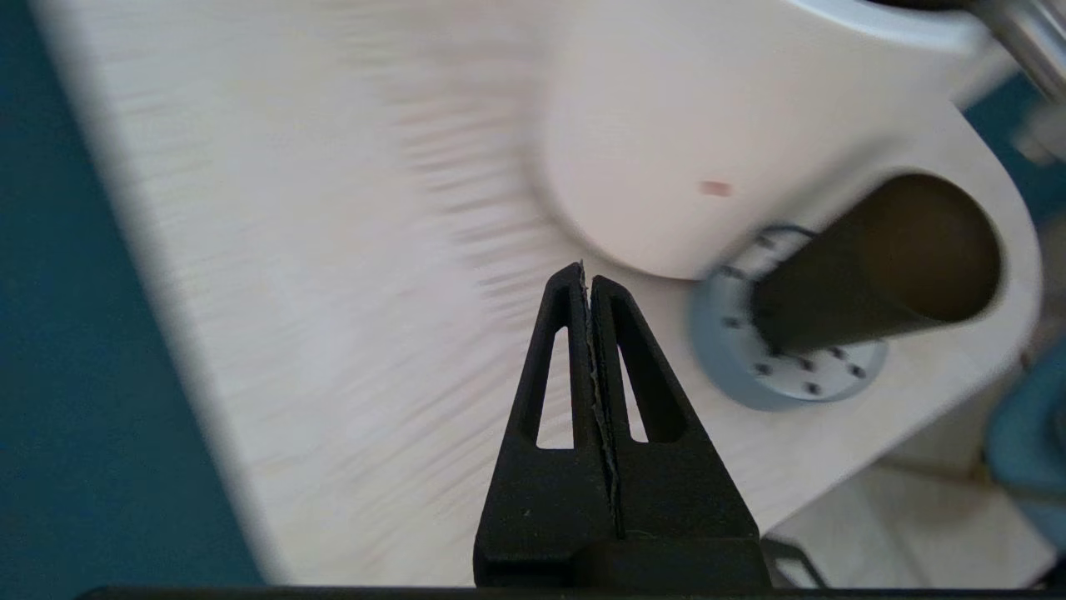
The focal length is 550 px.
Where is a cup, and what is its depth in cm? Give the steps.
Position in the image: (874, 266)
Edge pixels: (857, 203), (887, 336)
Apparent size = sqrt((887 - 857)**2 + (336 - 203)**2) = 136 px
Real size ~ 6.9 cm
Depth = focal length * real size / apparent size = 550 * 6.9 / 136 = 27.9 cm
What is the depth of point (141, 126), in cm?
39.4
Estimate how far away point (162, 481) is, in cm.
33.5
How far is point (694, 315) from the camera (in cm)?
39.3
